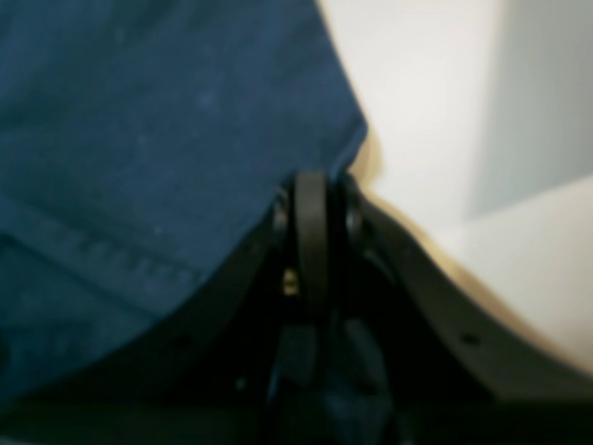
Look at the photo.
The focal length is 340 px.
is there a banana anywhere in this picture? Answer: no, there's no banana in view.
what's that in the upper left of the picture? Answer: dark blue fabric
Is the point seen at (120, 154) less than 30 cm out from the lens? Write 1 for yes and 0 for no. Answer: 1
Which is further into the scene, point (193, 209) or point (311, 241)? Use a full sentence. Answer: From the camera's viewpoint, the farther of point (193, 209) and point (311, 241) is point (193, 209).
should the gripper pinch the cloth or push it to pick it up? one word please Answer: pinch
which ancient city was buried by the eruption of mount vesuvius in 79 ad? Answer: pompeii was buried when vesuvius erupted in 79 ad.
